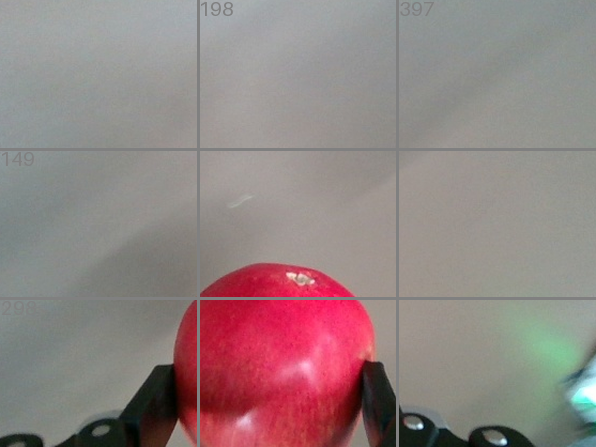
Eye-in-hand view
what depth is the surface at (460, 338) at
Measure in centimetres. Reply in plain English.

About 44.1 centimetres from the camera.

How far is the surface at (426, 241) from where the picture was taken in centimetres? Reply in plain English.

Estimated at 36.3 centimetres.

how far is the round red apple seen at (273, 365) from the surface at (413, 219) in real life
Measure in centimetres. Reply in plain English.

Estimated: 25.5 centimetres.

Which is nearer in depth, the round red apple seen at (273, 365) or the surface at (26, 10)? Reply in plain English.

The round red apple seen at (273, 365), it seems.

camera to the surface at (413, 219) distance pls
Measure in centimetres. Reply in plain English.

The camera is 34.8 centimetres from the surface at (413, 219).

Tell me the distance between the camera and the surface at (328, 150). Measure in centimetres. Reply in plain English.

Maybe 29.7 centimetres.

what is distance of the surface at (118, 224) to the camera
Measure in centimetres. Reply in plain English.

That's 28.0 centimetres.

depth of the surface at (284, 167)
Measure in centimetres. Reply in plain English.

The surface at (284, 167) sits about 29.4 centimetres away.

